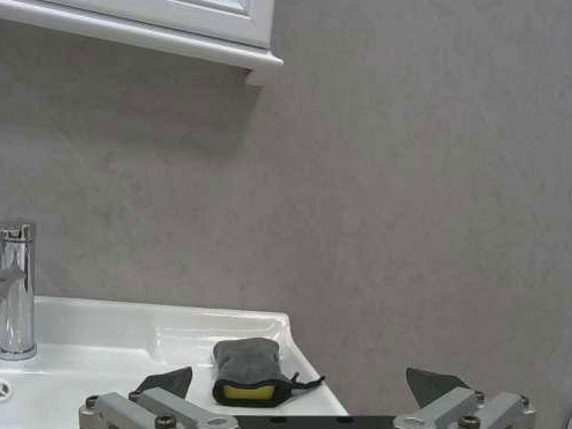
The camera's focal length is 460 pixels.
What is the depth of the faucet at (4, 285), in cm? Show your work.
Actual span ≈ 19.2 cm
Opposite edges: (4, 222), (5, 359)
Apparent span = √((5 − 4)² + (359 − 222)²) = 137 px
Depth = focal length × actual span ÷ apparent span = 460 × 19.2 ÷ 137 = 64.5 cm
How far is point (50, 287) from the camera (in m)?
0.70
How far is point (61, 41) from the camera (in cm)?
63.7
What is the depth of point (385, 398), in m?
0.88
